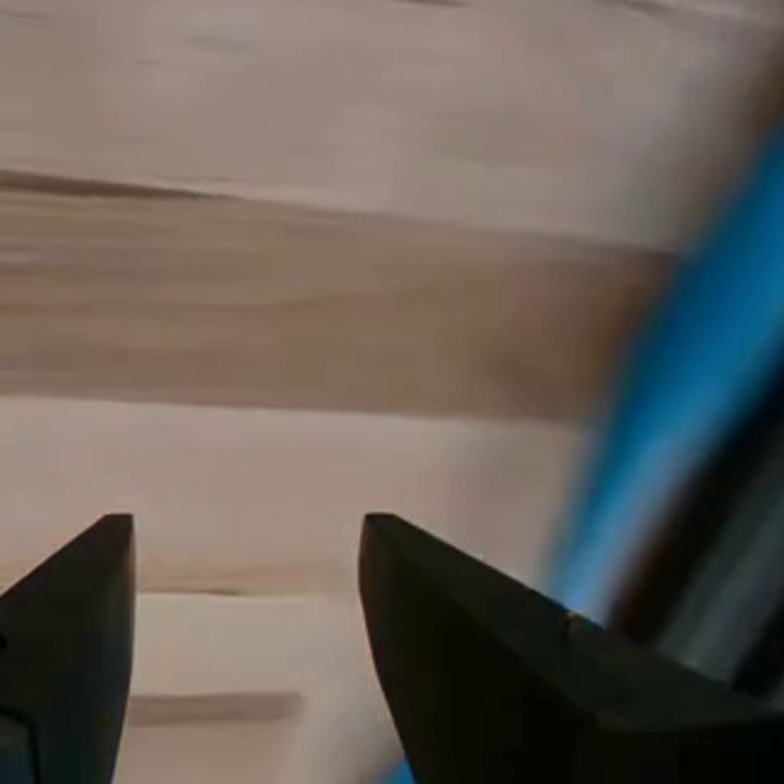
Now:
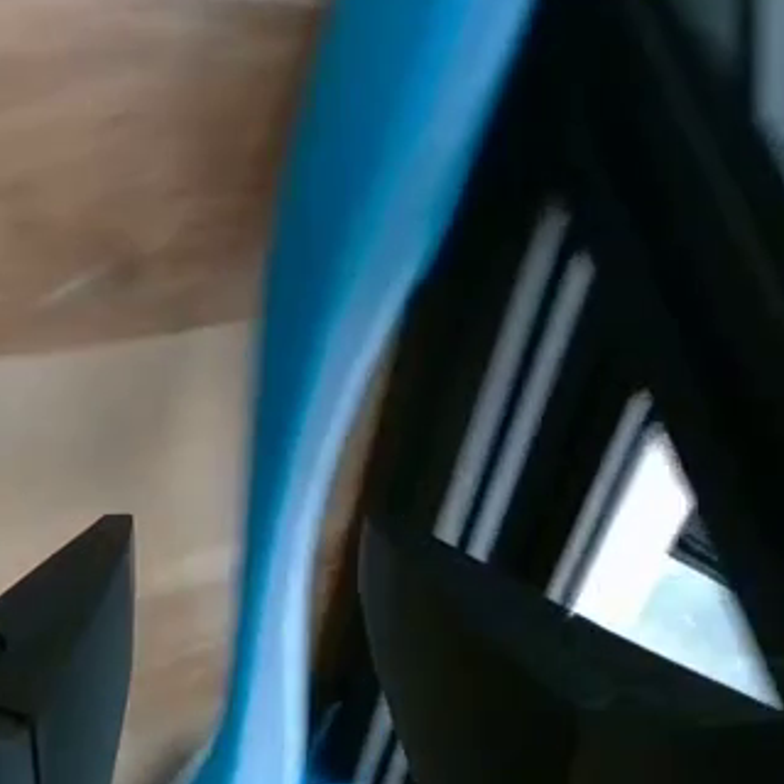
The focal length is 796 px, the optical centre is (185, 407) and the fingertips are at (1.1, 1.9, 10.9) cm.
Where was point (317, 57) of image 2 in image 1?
[678, 283]
